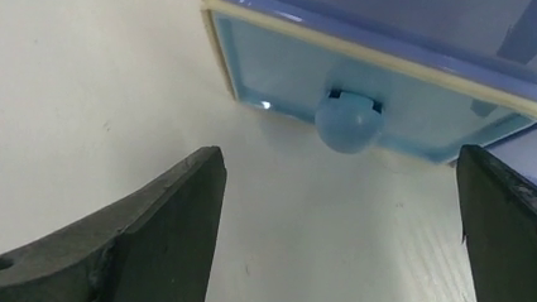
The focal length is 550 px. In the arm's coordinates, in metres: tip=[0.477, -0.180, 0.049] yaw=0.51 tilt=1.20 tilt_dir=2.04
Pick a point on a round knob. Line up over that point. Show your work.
Round knob: pixel (348, 119)
Spot straight below the gripper: (330, 177)
Gap right in the picture ≈ 0.002 m
Gap up in the picture ≈ 0.009 m
Picture right, in the arm's axes = (cos(yaw), sin(yaw)) = (cos(0.51), sin(0.51)) = (0.873, 0.488)
Picture up, in the arm's axes = (-sin(yaw), cos(yaw)) = (-0.488, 0.873)
Move = gap right * picture right + gap up * picture up = 0.002 * (0.873, 0.488) + 0.009 * (-0.488, 0.873) = (-0.003, 0.009) m
Goal = tip + move = (0.477, -0.180) + (-0.003, 0.009) = (0.474, -0.171) m
Length of the move = sqrt((-0.003)^2 + 0.009^2) = 0.009 m
Lined up before moving (within 0.02 m)? 0.009 < 0.02, so yes
